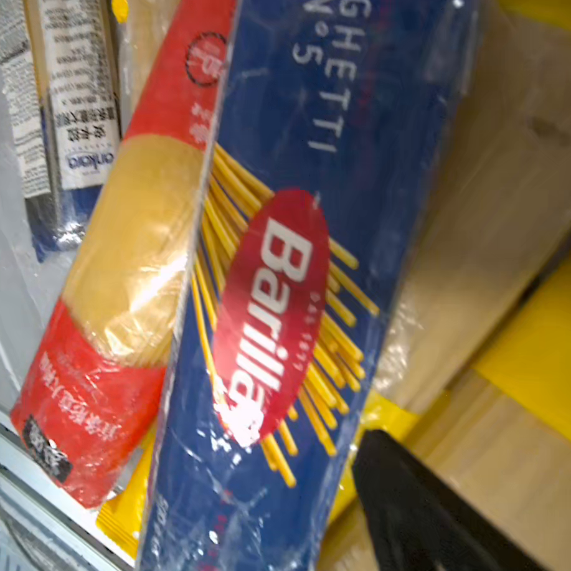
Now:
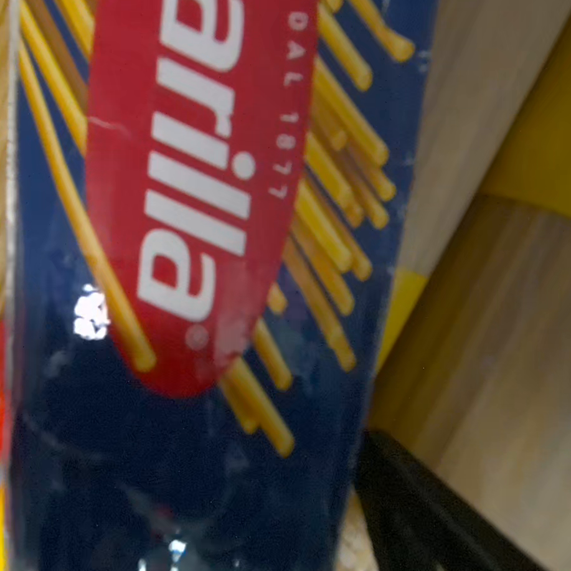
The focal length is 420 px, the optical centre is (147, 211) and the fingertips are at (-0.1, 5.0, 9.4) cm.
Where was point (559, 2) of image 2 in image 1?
[517, 272]
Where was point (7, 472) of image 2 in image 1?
[157, 452]
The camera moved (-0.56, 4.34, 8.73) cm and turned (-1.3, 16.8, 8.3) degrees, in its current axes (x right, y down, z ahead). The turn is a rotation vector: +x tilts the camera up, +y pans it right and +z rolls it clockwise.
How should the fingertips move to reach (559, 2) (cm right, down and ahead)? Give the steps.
In image 1: (517, 272)
Lens distortion: small
Corrected for the turn = (517, 272) rotated by (1.3, -16.8, -8.3) degrees = (342, 216)
Shift in x = 342 − 559 = -217 px
Pixels from centre = 342 − 147 = 195 px
Depth = (focal length × move right − pixels from centre × move ahead) ÷ shift = (420 × (-0.56) − 195 × 8.73) ÷ (-217) = (-235.2 − 1702.35) ÷ (-217) = -1937.55 ÷ (-217) = 8.9 cm
Right of the camera ≈ 8.8 cm
Down from the camera ≈ -4.2 cm
From the fingertips = (right, down, depth) − fingertips = (8.8, -4.2, 8.9) − (-0.1, 5.0, 9.4) = (8.9, -9.2, -0.5) cm
Would closing now pinch that exact spot? no
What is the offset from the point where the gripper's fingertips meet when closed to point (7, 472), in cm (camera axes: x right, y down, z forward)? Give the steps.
In image 1: (157, 452)
Lens distortion: small
Corrected for the turn = (157, 452) rotated by (1.3, -16.8, -8.3) degrees = (67, 450)
Shift in x = 67 − 7 = 60 px
Pixels from centre = 67 − 147 = -80 px
Depth = (focal length × move right − pixels from centre × move ahead) ÷ shift = (420 × (-0.56) − (-80) × 8.73) ÷ 60 = (-235.2 − (-698.4)) ÷ 60 = 463.2 ÷ 60 = 7.7 cm
Right of the camera ≈ -2.6 cm
Down from the camera ≈ 4.5 cm
From the fingertips = (right, down, depth) − fingertips = (-2.6, 4.5, 7.7) − (-0.1, 5.0, 9.4) = (-2.5, -0.5, -1.7) cm
Would closing now pinch that exact spot? maybe
